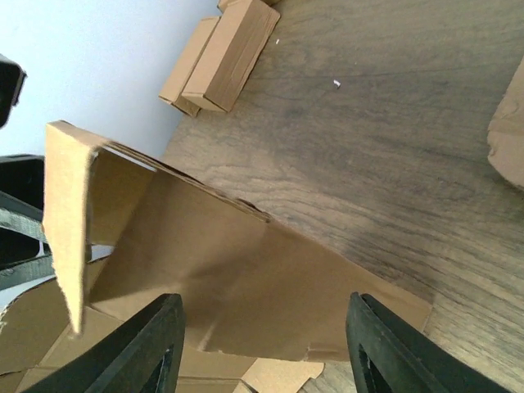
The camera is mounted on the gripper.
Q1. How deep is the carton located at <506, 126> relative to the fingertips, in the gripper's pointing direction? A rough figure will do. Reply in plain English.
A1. Around 15 centimeters to go.

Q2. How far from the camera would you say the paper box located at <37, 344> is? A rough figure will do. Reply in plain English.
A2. Around 17 centimeters.

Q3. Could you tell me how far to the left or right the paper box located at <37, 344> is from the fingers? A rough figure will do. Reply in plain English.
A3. It comes to 12 centimeters to the left.

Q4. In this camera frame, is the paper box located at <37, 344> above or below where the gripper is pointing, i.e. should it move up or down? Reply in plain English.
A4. The answer is down.

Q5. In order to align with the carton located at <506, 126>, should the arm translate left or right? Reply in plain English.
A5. The carton located at <506, 126>? right.

